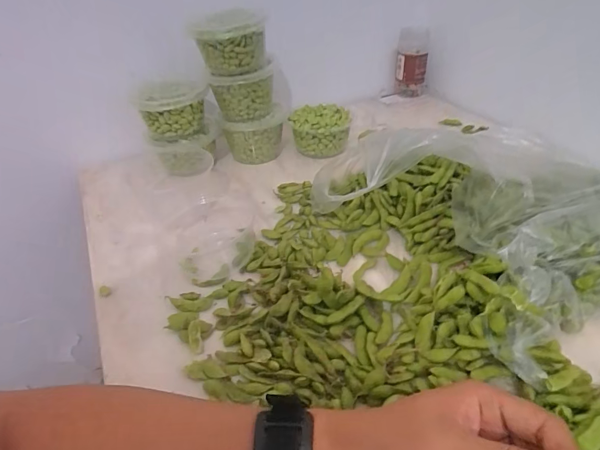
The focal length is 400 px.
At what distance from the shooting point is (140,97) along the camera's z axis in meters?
0.56

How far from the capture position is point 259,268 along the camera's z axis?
0.45 metres

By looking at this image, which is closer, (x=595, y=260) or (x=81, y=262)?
(x=595, y=260)

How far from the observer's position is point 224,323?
1.307ft

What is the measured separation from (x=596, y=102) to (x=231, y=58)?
2.037ft

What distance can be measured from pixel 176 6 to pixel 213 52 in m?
0.18

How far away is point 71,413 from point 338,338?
215mm

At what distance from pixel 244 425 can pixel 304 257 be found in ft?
0.76

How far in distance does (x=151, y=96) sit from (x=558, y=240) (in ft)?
1.72

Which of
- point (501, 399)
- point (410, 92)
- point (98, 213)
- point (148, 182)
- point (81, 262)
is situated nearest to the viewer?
point (501, 399)

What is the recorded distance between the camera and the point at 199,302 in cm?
42.0

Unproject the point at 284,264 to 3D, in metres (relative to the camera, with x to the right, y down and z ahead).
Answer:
(-0.017, 0.044, 0.443)

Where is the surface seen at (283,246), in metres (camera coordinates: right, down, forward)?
(-0.020, 0.026, 0.484)

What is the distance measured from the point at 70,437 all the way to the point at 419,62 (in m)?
0.82

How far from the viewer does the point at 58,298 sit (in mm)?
1479

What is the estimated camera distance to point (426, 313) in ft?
1.22

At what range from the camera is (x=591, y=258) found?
14.98 inches

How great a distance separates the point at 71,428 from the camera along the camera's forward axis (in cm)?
25.4

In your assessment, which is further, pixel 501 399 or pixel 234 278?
pixel 234 278

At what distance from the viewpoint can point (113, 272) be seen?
18.47 inches

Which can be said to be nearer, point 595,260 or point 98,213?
point 595,260

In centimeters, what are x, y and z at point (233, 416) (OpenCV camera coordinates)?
(-4.3, 12.5, 26.1)

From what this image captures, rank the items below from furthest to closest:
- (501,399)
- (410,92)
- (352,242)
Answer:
(410,92), (352,242), (501,399)
